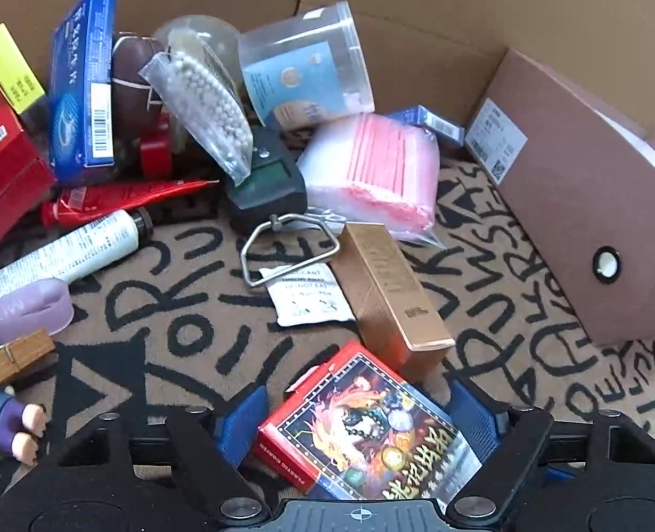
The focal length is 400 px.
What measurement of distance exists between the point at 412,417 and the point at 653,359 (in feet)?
0.827

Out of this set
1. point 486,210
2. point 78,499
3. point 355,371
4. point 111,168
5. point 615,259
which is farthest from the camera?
point 486,210

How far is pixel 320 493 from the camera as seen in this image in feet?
0.388

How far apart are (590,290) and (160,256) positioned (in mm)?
275

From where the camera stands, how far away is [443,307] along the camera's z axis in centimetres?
21.8

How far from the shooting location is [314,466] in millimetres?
119

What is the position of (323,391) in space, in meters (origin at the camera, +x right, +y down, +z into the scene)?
(-0.002, 0.043, 0.134)

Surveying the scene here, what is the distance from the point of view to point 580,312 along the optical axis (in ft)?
0.790

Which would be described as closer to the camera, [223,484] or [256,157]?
[223,484]

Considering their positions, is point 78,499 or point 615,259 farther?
point 615,259

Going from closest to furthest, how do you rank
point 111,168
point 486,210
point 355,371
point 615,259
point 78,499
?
point 78,499 → point 355,371 → point 111,168 → point 615,259 → point 486,210

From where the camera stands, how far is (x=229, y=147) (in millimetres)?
208

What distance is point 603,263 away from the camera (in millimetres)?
224

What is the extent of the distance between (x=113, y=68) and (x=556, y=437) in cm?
24.8

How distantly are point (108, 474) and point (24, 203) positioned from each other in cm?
17.2

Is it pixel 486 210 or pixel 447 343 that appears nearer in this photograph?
pixel 447 343

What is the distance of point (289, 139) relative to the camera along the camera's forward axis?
30.5 cm

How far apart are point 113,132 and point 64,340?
111 millimetres

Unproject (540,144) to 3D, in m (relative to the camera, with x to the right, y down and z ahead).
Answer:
(0.172, -0.104, 0.284)

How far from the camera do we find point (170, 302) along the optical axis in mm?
182

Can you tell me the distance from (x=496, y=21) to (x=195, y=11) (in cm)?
26.3

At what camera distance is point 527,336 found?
0.217 metres

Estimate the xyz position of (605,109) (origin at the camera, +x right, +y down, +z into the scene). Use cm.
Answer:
(33.2, -20.1, 37.2)
